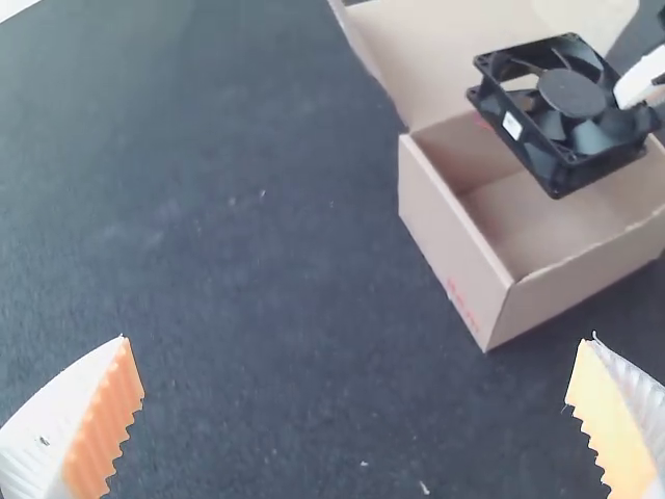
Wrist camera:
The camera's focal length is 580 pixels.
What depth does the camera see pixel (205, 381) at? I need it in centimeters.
36.7 centimeters.

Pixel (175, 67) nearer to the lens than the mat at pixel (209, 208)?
No.

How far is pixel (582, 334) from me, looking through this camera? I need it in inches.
14.7 inches.

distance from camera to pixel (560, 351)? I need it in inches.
14.5 inches.

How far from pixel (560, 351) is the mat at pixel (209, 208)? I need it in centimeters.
28.8 centimeters.

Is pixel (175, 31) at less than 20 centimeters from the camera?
No.

